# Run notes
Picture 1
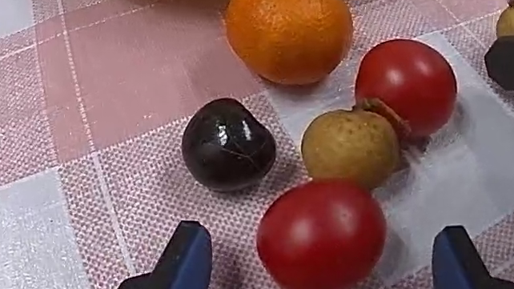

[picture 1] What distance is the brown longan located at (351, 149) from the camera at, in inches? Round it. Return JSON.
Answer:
{"estimate_in": 5}
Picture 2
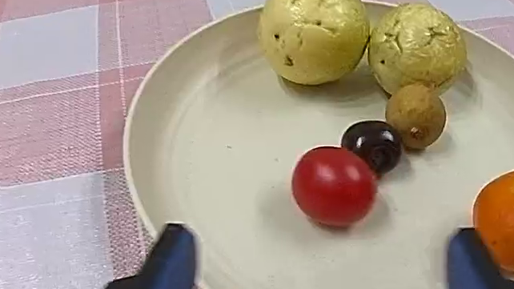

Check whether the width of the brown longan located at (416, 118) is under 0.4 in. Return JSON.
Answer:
{"estimate": false}
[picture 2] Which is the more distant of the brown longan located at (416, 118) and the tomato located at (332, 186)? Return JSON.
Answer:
{"estimate": "brown longan"}
